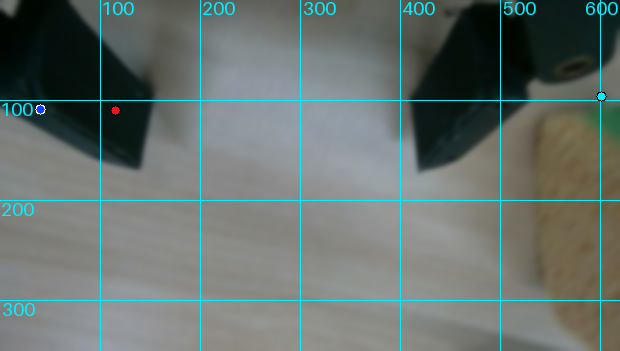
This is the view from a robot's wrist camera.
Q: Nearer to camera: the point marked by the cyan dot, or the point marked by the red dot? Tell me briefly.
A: It looks like the point marked by the red dot is nearer.
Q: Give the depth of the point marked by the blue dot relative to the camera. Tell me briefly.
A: About 59 mm from the camera.
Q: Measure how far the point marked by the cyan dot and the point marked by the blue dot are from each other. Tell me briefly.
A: About 150 mm apart.
